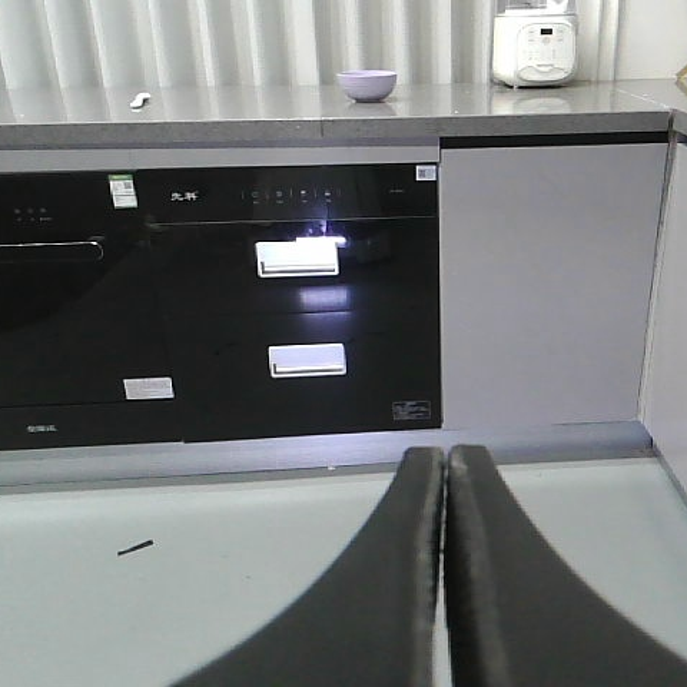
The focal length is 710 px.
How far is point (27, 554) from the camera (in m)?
1.452
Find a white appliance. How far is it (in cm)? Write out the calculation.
Position in the image: (536, 32)
Endpoints: (494, 43), (576, 43)
Apparent size = 576 - 494 = 82 px
Actual size ≈ 20.4 cm
Distance from the camera = focal length × actual size / apparent size = 710 × 20.4 / 82 = 176.6 cm
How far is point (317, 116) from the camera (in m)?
1.364
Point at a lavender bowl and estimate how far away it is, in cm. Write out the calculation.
Position in the image: (364, 85)
Endpoints: (341, 86), (392, 86)
Apparent size = 392 - 341 = 51 px
Actual size ≈ 11.0 cm
Distance from the camera = focal length × actual size / apparent size = 710 × 11.0 / 51 = 153.1 cm
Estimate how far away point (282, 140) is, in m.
1.362
